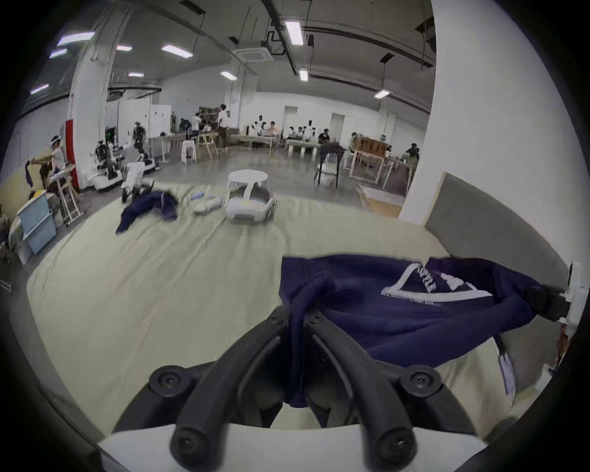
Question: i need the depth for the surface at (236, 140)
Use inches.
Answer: Roughly 246.7 inches.

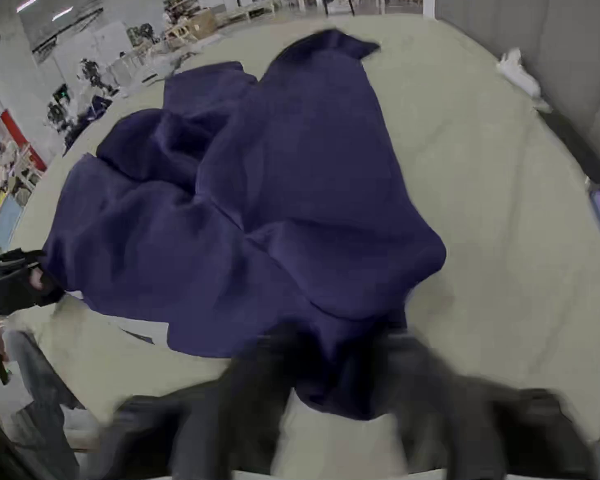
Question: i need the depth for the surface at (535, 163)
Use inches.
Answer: Roughly 5.7 inches.

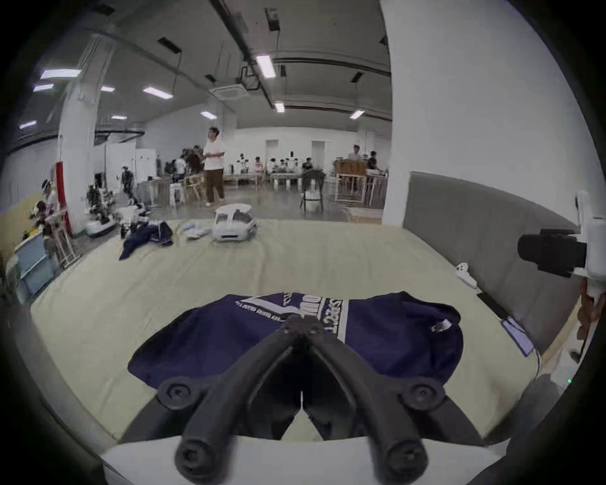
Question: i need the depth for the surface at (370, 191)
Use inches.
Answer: Roughly 177.5 inches.

